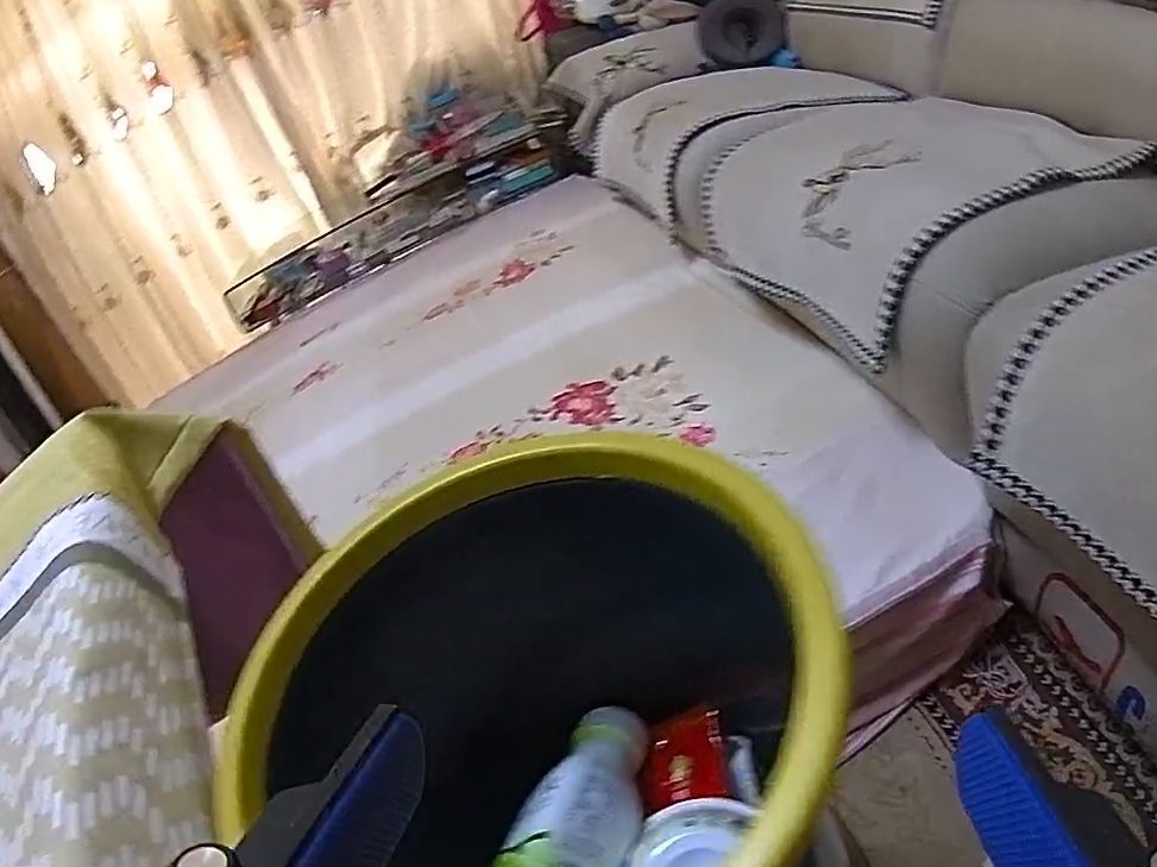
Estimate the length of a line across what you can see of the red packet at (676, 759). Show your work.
True span ~ 4.3 cm
Endpoints: (642, 767), (725, 749)
Span in pixels = sqrt((725 - 642)**2 + (767 - 749)**2) = 85 px
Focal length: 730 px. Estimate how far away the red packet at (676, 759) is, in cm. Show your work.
Distance from the camera = focal length * true span / span in pixels = 730 * 4.3 / 85 = 36.9 cm
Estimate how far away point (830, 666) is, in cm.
19.3
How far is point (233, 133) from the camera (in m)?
2.017
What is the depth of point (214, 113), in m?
1.926
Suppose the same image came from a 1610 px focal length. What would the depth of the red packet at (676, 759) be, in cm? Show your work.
Distance from the camera = focal length * true span / span in pixels = 1610 * 4.3 / 85 = 81.4 cm
